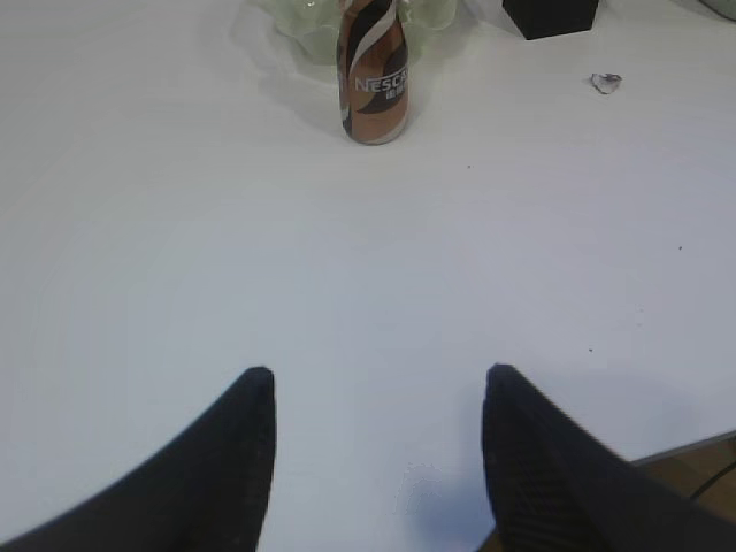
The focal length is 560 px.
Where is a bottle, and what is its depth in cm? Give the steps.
Position in the image: (372, 43)
Edges: (338, 72), (406, 72)
Span in pixels = 406 - 338 = 68 px
Actual span: about 5.3 cm
Distance = focal length * actual span / span in pixels = 560 * 5.3 / 68 = 43.6 cm
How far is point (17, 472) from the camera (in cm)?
33.2
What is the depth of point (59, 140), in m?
0.505
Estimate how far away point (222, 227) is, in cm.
44.0
